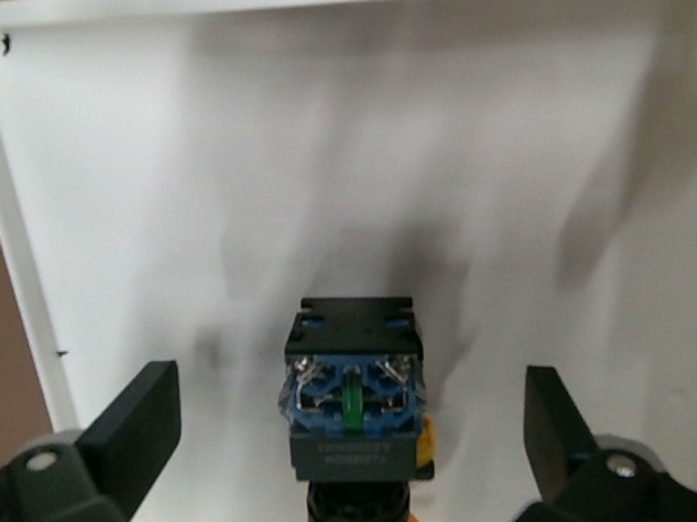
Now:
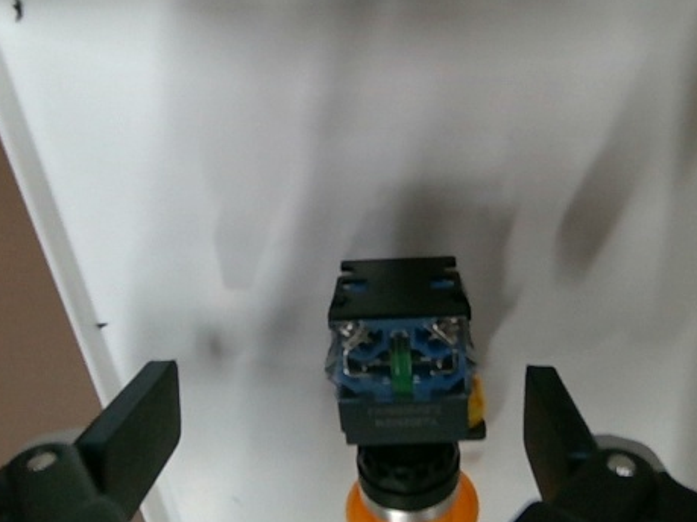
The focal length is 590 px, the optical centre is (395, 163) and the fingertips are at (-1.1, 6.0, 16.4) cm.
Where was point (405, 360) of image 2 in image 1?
[356, 396]
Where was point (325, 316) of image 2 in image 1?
[283, 349]
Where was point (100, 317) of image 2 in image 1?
[61, 346]
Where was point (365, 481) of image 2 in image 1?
[313, 520]
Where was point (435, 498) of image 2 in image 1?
out of view
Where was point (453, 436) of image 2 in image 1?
[402, 475]
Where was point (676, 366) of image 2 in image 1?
[627, 412]
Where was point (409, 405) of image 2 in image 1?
[359, 442]
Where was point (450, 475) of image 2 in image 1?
[398, 516]
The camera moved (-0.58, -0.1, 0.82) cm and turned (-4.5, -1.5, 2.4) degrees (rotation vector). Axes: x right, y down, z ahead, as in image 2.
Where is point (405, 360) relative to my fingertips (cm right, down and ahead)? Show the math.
In image 1: (356, 396)
Lens distortion: small
Without the rotation = (356, 396) rotated by (4.5, 1.5, -2.4) degrees = (381, 345)
Disparity in x = 381 - 405 = -24 px
Pixels from centre = 381 - 395 = -14 px
Depth = (focal length * move right - pixels from centre * move ahead) / disparity = (590 * (-0.58) - (-14) * 0.82) / (-24) = (-342.2 - (-11.48)) / (-24) = -330.72 / (-24) = 13.8 cm
Right of the camera = (x - centre x) * depth / focal length = (405 - 395) * 13.8 / 590 = 0.2 cm
Down from the camera = (y - centre y) * depth / focal length = (360 - 163) * 13.8 / 590 = 4.6 cm
From the fingertips = (right, down, depth) - fingertips = (0.2, 4.6, 13.8) - (-1.1, 6.0, 16.4) = (1.3, -1.4, -2.6) cm
Would closing now pinch that exact spot? maybe
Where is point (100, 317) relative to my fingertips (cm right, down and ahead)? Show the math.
In image 1: (61, 346)
Lens distortion: small
Without the rotation = (61, 346) rotated by (4.5, 1.5, -2.4) degrees = (95, 307)
Disparity in y = 307 - 317 = -10 px
Pixels from centre = 307 - 163 = 144 px
Depth = (focal length * move down - pixels from centre * move ahead) / disparity = (590 * (-0.1) - 144 * 0.82) / (-10) = (-59 - 118.08) / (-10) = -177.08 / (-10) = 17.7 cm
Right of the camera = (x - centre x) * depth / focal length = (100 - 395) * 17.7 / 590 = -8.8 cm
Down from the camera = (y - centre y) * depth / focal length = (317 - 163) * 17.7 / 590 = 4.6 cm
From the fingertips = (right, down, depth) - fingertips = (-8.8, 4.6, 17.7) - (-1.1, 6.0, 16.4) = (-7.7, -1.4, 1.3) cm
Would closing now pinch that exact spot? no
